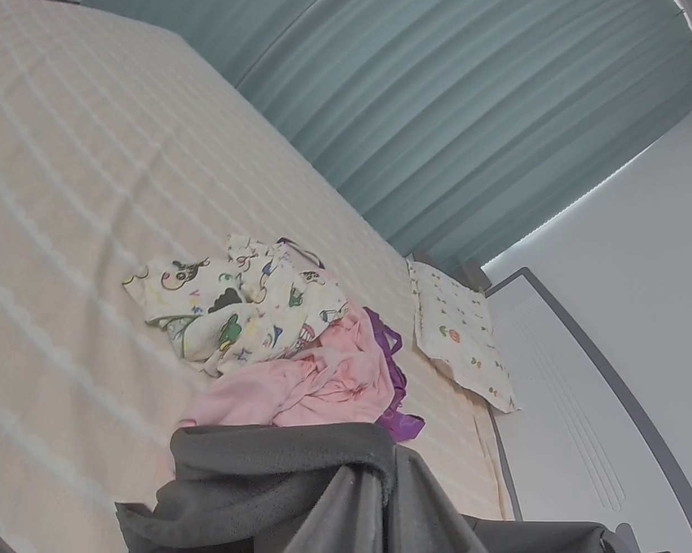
Estimate, in the real 3D scene, the distance from the surface at (165, 283) to the surface at (507, 378). [metres] Leave out the unit.
Answer:
0.984
What's the z-distance of the surface at (165, 283) from the camera in metres? Leave out the unit.
Answer:
0.311
What is the distance between the camera and the surface at (587, 227) in metres? Leave out the unit.
Answer:
1.138
Along the camera's depth axis, how much farther is the surface at (510, 415) than the surface at (199, 284) in metres? Leave out the unit.
Answer:
0.458
